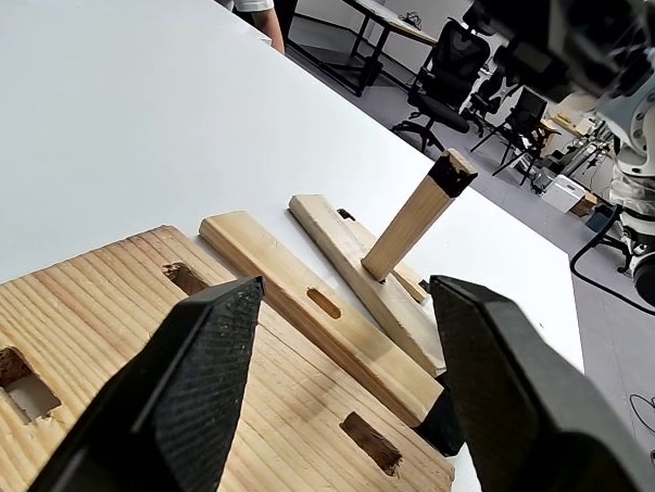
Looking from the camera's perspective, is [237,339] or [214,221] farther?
[214,221]

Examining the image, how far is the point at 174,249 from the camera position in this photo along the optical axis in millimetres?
212

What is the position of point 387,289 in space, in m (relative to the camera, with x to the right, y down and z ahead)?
(0.052, 0.038, 0.281)

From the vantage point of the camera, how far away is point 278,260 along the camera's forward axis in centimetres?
24.8

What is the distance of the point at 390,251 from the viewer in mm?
269

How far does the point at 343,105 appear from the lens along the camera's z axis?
64.3cm

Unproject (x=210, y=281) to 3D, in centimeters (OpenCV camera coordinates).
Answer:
(-7.2, 2.2, 20.4)

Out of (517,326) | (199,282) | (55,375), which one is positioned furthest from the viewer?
(199,282)

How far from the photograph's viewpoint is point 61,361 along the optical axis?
0.466 ft

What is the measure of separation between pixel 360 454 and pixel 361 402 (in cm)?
2.8

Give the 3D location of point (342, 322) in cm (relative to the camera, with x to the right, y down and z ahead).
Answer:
(1.1, 5.4, 23.0)

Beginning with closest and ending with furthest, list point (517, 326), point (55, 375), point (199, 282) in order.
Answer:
point (517, 326)
point (55, 375)
point (199, 282)

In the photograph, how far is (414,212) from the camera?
245mm

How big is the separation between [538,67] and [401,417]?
0.671 feet

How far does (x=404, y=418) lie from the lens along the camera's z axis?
0.666 ft

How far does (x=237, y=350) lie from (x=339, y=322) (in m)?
0.15

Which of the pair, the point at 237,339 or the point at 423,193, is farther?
the point at 423,193

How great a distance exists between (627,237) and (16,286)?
45.7cm

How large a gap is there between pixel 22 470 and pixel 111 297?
80 mm

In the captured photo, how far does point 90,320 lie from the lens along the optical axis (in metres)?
0.16

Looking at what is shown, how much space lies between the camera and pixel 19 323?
146mm

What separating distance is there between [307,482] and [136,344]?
0.340ft
